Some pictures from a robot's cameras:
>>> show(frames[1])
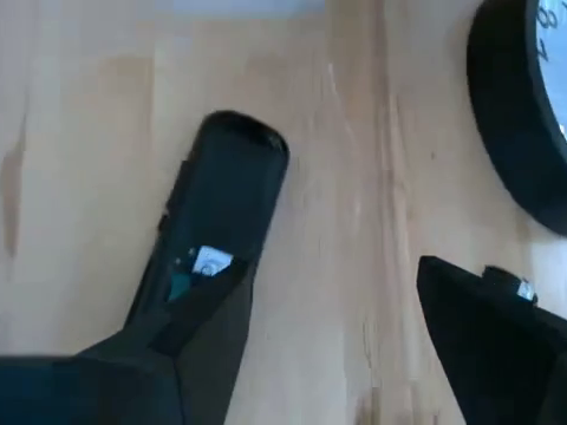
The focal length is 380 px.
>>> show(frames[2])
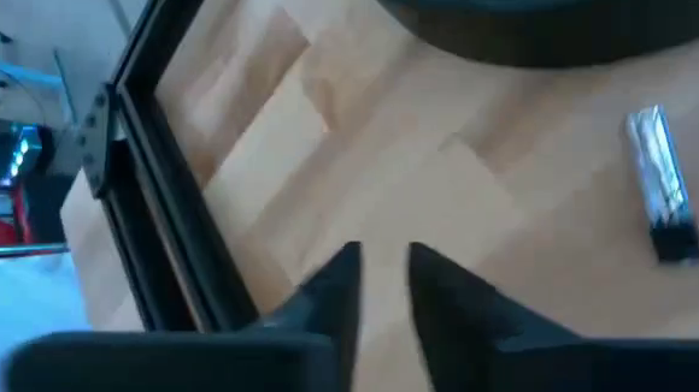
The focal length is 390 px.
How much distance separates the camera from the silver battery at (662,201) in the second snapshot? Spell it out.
Eleven centimetres
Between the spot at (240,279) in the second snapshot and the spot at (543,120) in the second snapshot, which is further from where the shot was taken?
The spot at (240,279) in the second snapshot
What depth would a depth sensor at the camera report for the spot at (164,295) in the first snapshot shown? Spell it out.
Fifteen centimetres
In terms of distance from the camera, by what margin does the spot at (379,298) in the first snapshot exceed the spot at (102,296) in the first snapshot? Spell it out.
Five centimetres
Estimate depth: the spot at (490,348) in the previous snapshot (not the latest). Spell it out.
Seven centimetres
